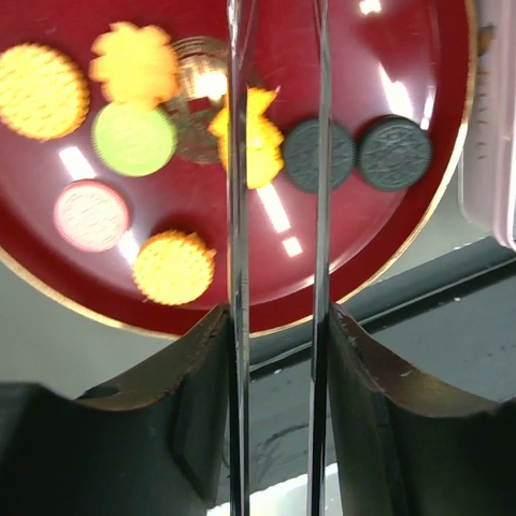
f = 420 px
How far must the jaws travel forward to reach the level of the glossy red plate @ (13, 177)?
11.9 centimeters.
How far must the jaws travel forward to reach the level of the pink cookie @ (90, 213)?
10.7 centimeters.
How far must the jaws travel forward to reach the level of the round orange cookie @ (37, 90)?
13.2 centimeters.
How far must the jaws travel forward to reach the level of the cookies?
12.7 centimeters.
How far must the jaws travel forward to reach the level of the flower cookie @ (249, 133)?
12.8 centimeters.
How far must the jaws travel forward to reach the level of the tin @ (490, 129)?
12.4 centimeters.
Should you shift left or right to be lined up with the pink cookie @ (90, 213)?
I'd say left.
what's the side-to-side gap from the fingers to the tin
Roughly 11.8 centimeters right for the tin.
